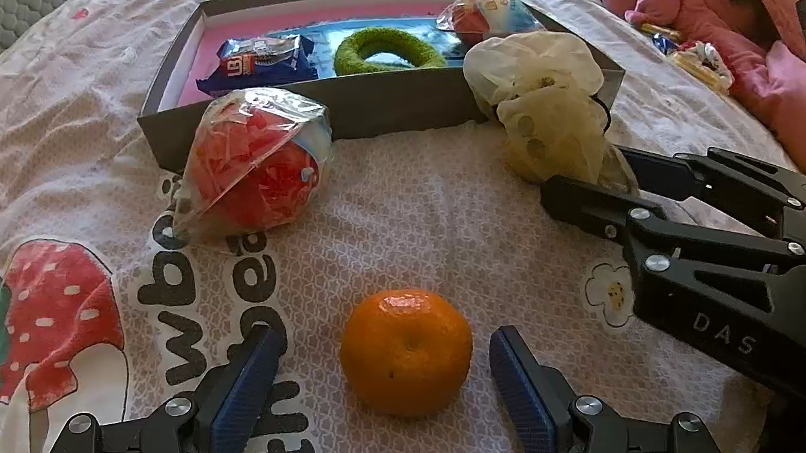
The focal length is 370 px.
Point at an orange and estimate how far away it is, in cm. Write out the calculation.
Position in the image: (408, 346)
Edges: (342, 338), (469, 365)
Apparent size = sqrt((469 - 342)^2 + (365 - 338)^2) = 130 px
True size ≈ 3.7 cm
Depth = focal length * true size / apparent size = 370 * 3.7 / 130 = 10.5 cm
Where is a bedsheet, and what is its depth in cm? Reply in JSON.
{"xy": [435, 202], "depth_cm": 15.4}
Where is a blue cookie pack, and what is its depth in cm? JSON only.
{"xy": [265, 61], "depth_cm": 18.4}
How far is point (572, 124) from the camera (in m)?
0.127
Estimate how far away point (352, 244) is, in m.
0.139
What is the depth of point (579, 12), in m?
0.414
